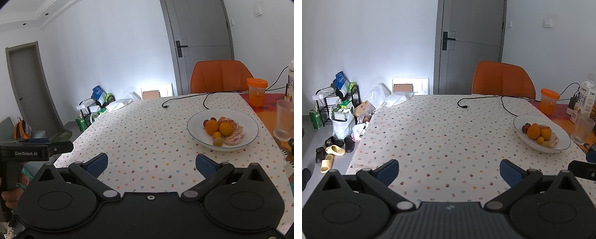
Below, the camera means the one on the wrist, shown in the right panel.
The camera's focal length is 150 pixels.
Prompt: Tell me the distance from the viewpoint to the orange chair at (502,79).
Response: Estimated at 98.6 cm.

Prompt: the depth at the spot at (560,104)?
Response: Approximately 79.6 cm.

Prompt: Estimate the distance between the camera and the spot at (481,164).
Response: Close to 33.5 cm.

Prompt: How far away from the viewer does the spot at (398,202) sit?
Response: The camera is 6.0 cm from the spot at (398,202).

Prompt: Who's closer to the camera, the spot at (544,111) or the spot at (494,18)?
Response: The closer one is the spot at (544,111).

Prompt: What depth would a depth sensor at the camera report for the spot at (422,102)?
Response: The spot at (422,102) sits about 63.4 cm away.

Prompt: I need the actual distance from the spot at (536,89) to the orange chair at (502,79), not the on-screen one.
Response: ~55.5 cm

Prompt: Tell me the distance between the camera and the spot at (536,89).
Response: The spot at (536,89) sits about 128.5 cm away.

